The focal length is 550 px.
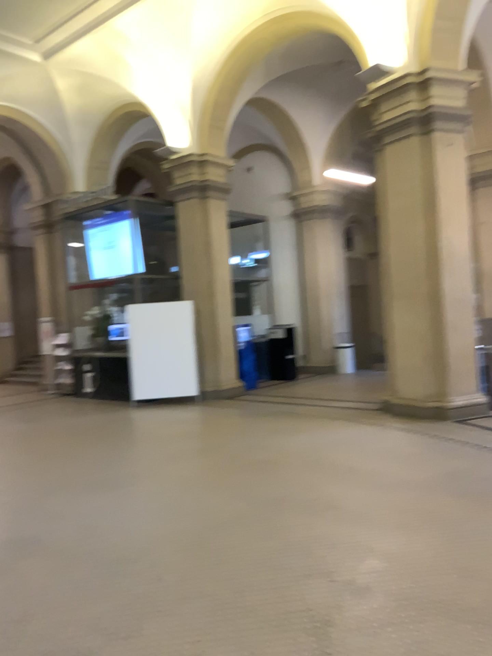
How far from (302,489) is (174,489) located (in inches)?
44.8

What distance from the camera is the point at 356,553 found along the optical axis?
11.5 ft

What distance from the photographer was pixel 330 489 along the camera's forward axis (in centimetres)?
466

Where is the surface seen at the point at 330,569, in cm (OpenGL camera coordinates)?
(52, -150, -333)

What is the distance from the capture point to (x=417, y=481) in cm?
478

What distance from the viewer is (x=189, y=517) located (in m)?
4.25

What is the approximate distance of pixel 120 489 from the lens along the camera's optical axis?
4980 mm

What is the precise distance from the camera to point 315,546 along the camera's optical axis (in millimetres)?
3650

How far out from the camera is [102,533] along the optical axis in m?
4.10

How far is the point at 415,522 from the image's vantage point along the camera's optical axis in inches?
155

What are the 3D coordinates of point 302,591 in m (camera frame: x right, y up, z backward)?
(0.32, -1.52, -3.08)

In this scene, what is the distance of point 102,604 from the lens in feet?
10.1

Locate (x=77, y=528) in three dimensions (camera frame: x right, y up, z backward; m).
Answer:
(-1.29, -1.59, -4.23)

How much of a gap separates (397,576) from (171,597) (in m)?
1.31
